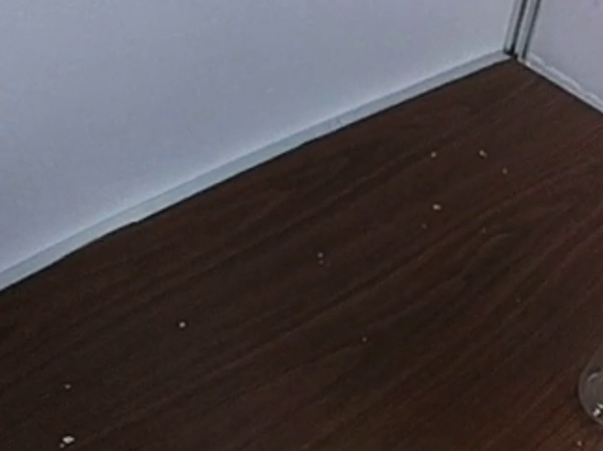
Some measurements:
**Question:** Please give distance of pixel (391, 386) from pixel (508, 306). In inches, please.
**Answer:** Best guess: 5.5 inches.

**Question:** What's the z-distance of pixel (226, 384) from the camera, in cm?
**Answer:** The camera is 48.6 centimetres from pixel (226, 384).

